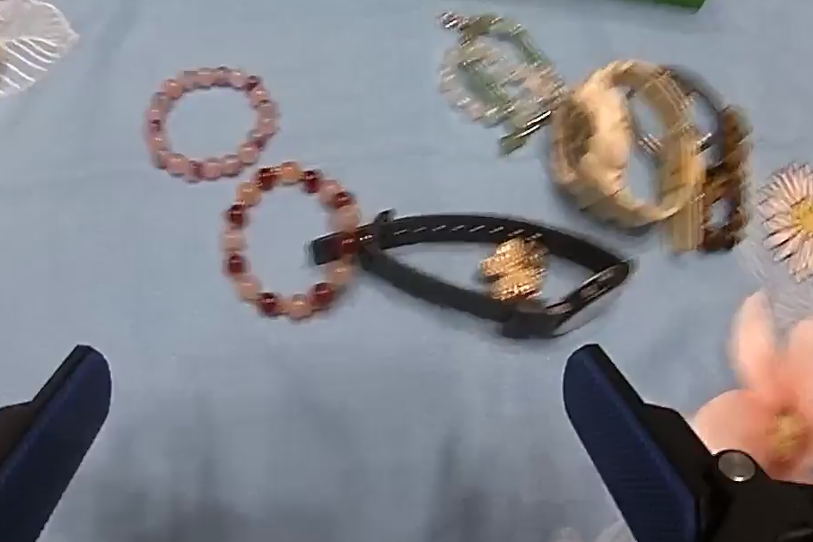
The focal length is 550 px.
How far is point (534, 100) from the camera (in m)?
0.227
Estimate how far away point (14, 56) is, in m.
0.246
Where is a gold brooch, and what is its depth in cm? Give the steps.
Location: (516, 264)
Opposite edges: (509, 239), (519, 299)
Span in the image = √((519 − 509)² + (299 − 239)²) = 61 px
True span ≈ 2.1 cm
Distance from the camera = focal length × true span / span in the image = 550 × 2.1 / 61 = 18.9 cm
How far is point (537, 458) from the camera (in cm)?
16.0
